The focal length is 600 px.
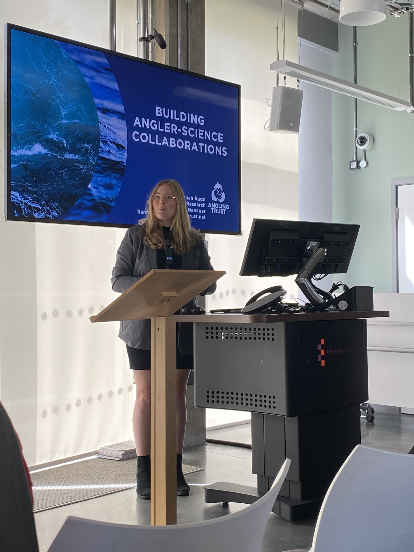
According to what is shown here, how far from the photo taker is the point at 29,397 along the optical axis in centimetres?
351

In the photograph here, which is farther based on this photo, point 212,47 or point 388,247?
point 388,247

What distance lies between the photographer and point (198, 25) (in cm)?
434

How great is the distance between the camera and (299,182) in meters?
6.12

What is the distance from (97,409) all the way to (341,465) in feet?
5.44

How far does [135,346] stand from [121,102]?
1.65 m

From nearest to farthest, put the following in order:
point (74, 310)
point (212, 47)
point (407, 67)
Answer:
point (74, 310) → point (212, 47) → point (407, 67)

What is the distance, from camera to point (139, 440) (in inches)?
119

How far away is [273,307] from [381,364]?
2754 mm

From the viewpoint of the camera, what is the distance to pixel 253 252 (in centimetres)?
275

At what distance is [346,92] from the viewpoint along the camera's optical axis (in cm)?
494

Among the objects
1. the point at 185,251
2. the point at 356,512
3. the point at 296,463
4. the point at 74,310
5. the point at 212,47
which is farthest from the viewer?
the point at 212,47

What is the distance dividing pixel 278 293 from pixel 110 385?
1.84 m

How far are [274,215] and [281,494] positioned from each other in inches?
115

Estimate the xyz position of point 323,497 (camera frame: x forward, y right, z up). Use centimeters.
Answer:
(275, 53, -101)

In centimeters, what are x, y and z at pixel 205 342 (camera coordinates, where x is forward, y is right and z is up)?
(273, -1, -30)

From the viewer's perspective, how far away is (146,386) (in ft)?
10.1

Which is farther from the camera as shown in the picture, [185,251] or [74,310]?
[74,310]

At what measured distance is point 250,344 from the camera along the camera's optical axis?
8.63 feet

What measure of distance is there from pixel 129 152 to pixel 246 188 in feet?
4.65

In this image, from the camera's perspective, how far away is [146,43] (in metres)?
4.09

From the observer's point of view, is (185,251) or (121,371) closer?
(185,251)

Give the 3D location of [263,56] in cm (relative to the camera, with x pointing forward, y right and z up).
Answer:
(521, 49, 189)
